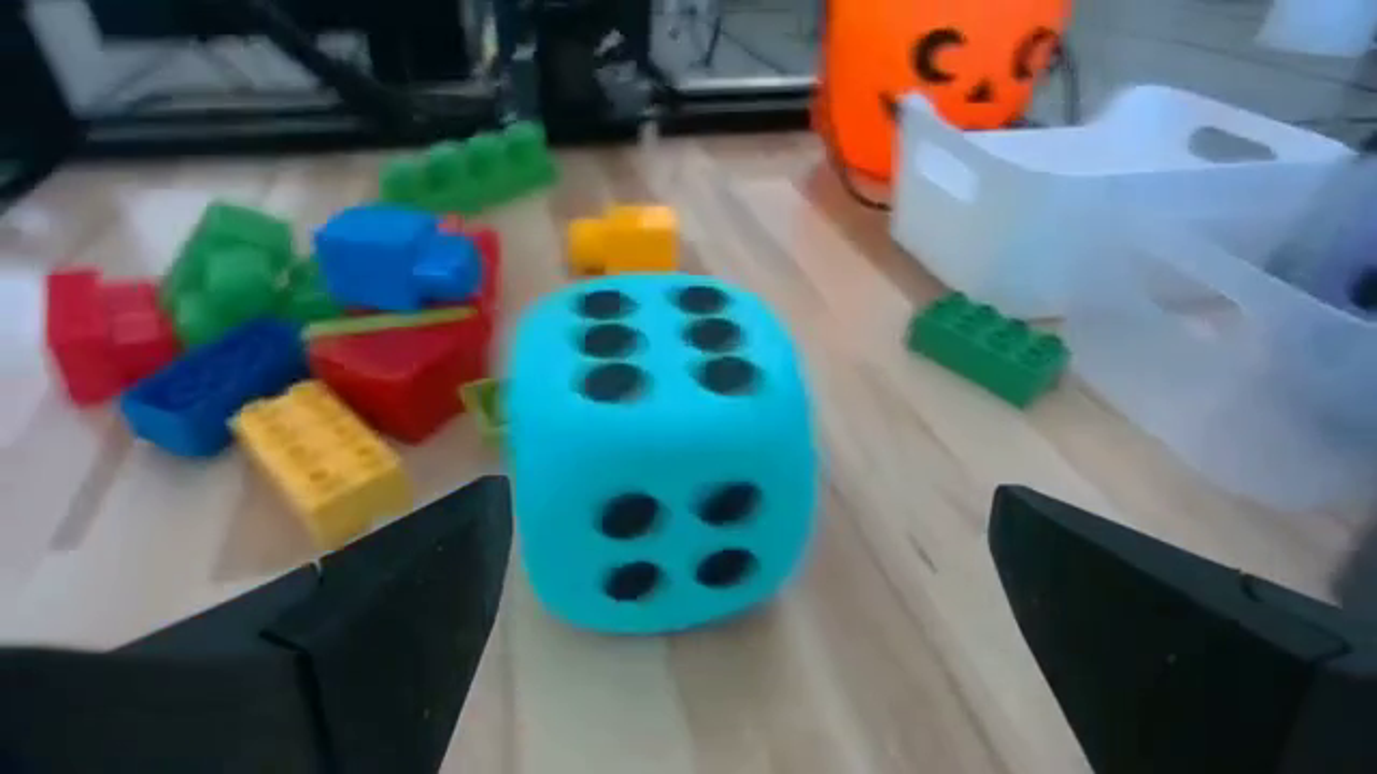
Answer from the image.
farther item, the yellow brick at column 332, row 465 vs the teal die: The yellow brick
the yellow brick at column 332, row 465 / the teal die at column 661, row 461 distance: 13 centimeters
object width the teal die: 7 centimeters
